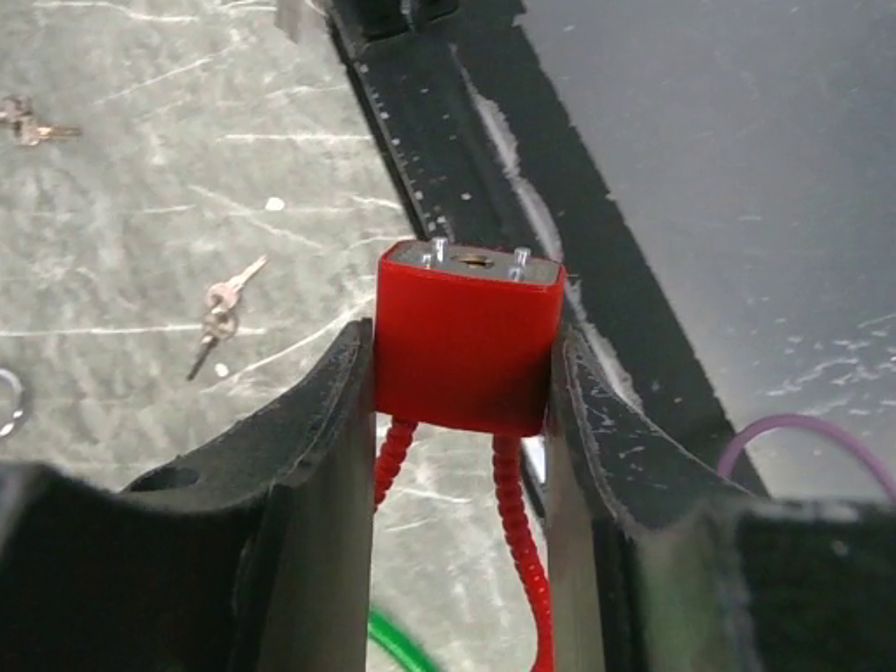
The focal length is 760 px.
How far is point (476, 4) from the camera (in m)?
0.53
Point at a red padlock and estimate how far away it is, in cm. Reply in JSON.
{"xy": [468, 308], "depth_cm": 13.0}
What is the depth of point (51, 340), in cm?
43.7
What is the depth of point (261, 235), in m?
0.47
